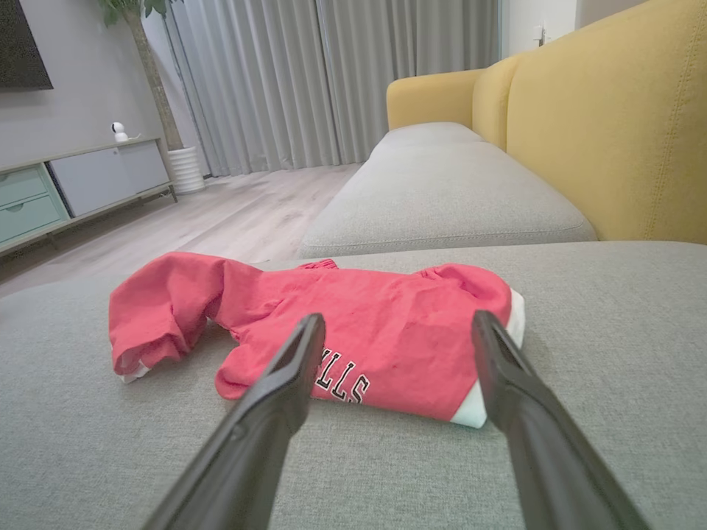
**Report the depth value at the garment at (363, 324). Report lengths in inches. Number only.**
9.8

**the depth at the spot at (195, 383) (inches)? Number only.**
10.8

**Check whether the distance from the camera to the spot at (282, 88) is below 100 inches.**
No

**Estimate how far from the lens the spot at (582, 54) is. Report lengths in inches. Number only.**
28.5

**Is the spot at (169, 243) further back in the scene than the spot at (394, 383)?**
Yes

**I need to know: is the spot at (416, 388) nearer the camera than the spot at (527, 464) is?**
No

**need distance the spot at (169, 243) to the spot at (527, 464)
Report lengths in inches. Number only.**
87.7

